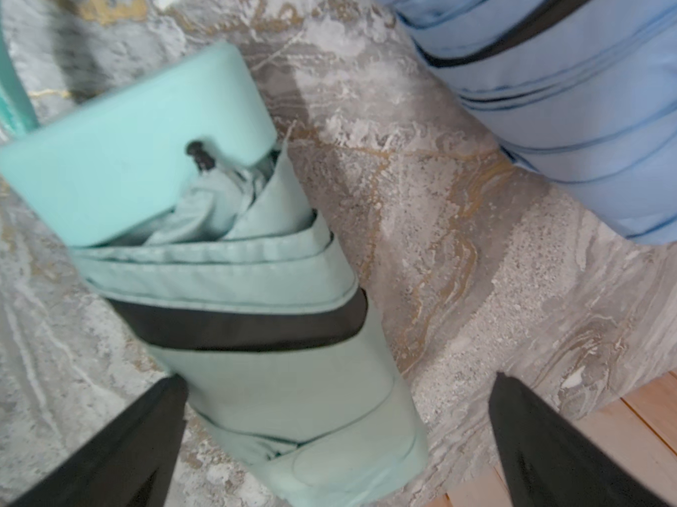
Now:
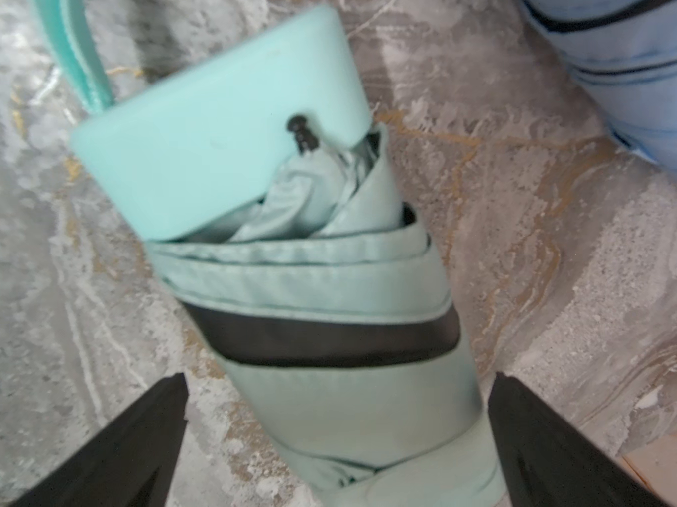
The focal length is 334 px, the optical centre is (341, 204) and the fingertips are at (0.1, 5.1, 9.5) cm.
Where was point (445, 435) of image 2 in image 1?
[360, 410]
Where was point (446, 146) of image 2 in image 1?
[361, 158]
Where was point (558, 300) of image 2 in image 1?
[479, 292]
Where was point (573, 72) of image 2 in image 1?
[457, 98]
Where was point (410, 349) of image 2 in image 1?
[314, 336]
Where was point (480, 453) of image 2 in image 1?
[396, 425]
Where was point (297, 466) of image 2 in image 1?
[226, 443]
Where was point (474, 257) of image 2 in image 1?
[397, 255]
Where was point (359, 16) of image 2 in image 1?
[270, 46]
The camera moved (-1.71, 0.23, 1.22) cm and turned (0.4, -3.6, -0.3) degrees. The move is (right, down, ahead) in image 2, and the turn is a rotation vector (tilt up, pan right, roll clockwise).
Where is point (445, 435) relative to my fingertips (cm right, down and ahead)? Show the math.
Match in image 1: (360, 410)
Lens distortion: small
With the camera's turn undone = (360, 410) rotated by (-0.4, 3.6, 0.3) degrees = (380, 415)
Parallax in x = 380 − 445 = -65 px
Pixels from centre = 380 − 341 = 39 px
Depth = (focal length × move right − pixels from centre × move ahead) / parallax = (334 × (-1.71) − 39 × 1.22) / (-65) = (-571.14 − 47.58) / (-65) = -618.72 / (-65) = 9.5 cm
Right of the camera ≈ 3.0 cm
Down from the camera ≈ 6.2 cm
From the fingertips = (right, down, depth) − fingertips = (3.0, 6.2, 9.5) − (0.1, 5.1, 9.5) = (2.9, 1.1, 0.0) cm
Between the fingers? maybe
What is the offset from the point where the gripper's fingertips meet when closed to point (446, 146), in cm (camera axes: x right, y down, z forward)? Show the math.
Match in image 1: (361, 158)
Lens distortion: small
With the camera's turn undone = (361, 158) rotated by (-0.4, 3.6, 0.3) degrees = (382, 160)
Parallax in x = 382 − 446 = -64 px
Pixels from centre = 382 − 341 = 41 px
Depth = (focal length × move right − pixels from centre × move ahead) / parallax = (334 × (-1.71) − 41 × 1.22) / (-64) = (-571.14 − 50.02) / (-64) = -621.16 / (-64) = 9.7 cm
Right of the camera = (x − centre x) × depth / focal length = (446 − 341) × 9.7 / 334 = 3.0 cm
Down from the camera = (y − centre y) × depth / focal length = (146 − 204) × 9.7 / 334 = -1.7 cm
From the fingertips = (right, down, depth) − fingertips = (3.0, -1.7, 9.7) − (0.1, 5.1, 9.5) = (2.9, -6.8, 0.2) cm
Between the fingers? no
